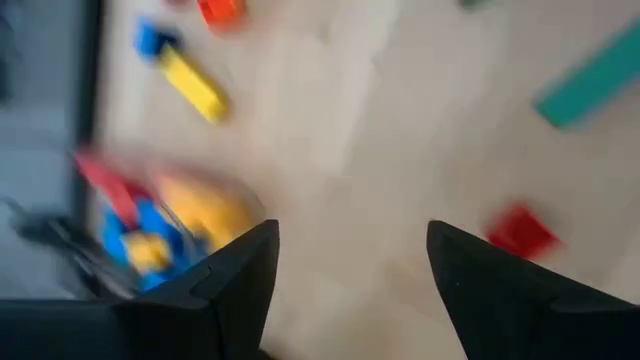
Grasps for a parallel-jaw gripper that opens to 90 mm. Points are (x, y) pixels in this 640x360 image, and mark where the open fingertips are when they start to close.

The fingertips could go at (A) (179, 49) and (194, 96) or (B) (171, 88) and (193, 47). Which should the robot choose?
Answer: B

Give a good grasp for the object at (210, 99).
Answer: [[175, 91], [199, 53]]

